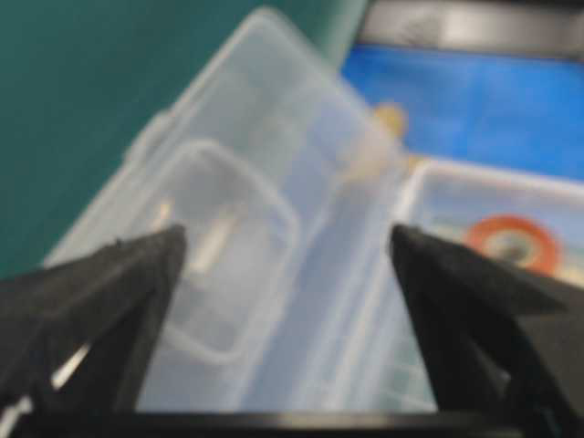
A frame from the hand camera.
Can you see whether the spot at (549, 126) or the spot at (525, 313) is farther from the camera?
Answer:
The spot at (549, 126)
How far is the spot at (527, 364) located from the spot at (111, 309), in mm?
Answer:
Approx. 77 mm
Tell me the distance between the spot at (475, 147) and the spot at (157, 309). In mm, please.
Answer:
Approx. 518 mm
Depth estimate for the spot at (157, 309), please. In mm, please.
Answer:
Approx. 145 mm
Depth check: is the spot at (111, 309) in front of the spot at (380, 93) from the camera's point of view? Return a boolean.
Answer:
True
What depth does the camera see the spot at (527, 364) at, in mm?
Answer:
Approx. 88 mm
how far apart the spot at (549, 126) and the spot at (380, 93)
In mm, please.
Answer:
Approx. 190 mm
